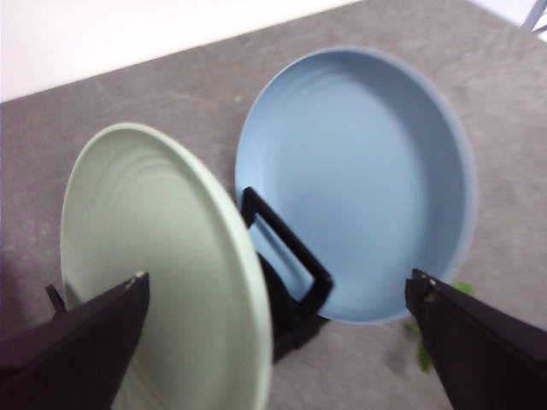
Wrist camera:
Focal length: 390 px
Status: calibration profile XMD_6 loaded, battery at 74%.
### With respect to the gripper, is the green plate @ 163,283 located on the left or on the right?
left

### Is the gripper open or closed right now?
It's open.

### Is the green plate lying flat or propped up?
The green plate is propped up at a tilt.

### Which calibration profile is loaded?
The loaded calibration profile is XMD_6.

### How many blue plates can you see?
One blue plate.

